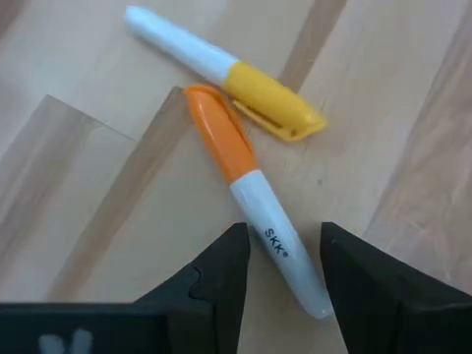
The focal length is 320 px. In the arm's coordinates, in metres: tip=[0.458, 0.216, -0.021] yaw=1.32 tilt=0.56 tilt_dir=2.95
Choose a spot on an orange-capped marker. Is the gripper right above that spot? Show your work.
Orange-capped marker: pixel (252, 201)
Going straight down, the gripper lands at: (283, 232)
Error right in the picture ≈ -0.009 m
Error up in the picture ≈ 0.008 m
Picture right, in the arm's axes = (cos(yaw), sin(yaw)) = (cos(1.32), sin(1.32)) = (0.248, 0.969)
Picture up, in the arm's axes = (-sin(yaw), cos(yaw)) = (-0.969, 0.248)
Move = error right × picture right + error up × picture up = -0.009 × (0.248, 0.969) + 0.008 × (-0.969, 0.248) = (-0.010, -0.007) m
New position = tip + move = (0.458, 0.216) + (-0.010, -0.007) = (0.448, 0.209) m
Distance to move = √((-0.010)² + (-0.007)²) = 0.012 m
Lined up (within 0.02 m)? 0.012 < 0.02, so yes
